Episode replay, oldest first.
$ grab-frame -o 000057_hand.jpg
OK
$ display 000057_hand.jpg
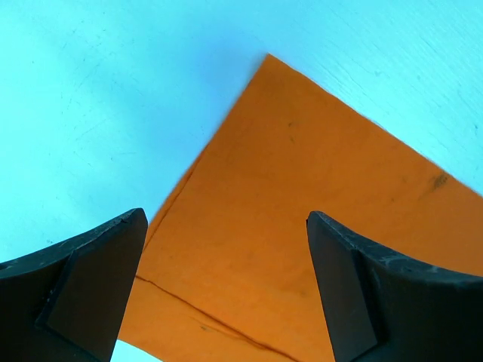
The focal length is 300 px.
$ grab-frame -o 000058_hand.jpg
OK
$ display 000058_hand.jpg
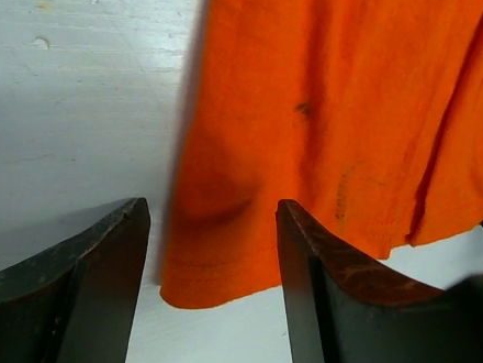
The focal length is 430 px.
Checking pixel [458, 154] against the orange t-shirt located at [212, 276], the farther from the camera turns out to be pixel [458, 154].
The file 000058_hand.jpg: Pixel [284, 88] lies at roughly 15cm from the camera.
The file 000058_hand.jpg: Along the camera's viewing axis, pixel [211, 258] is 17cm out.
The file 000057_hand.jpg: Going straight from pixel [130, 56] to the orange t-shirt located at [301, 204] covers 21cm.
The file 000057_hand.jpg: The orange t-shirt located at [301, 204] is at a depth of 28cm.
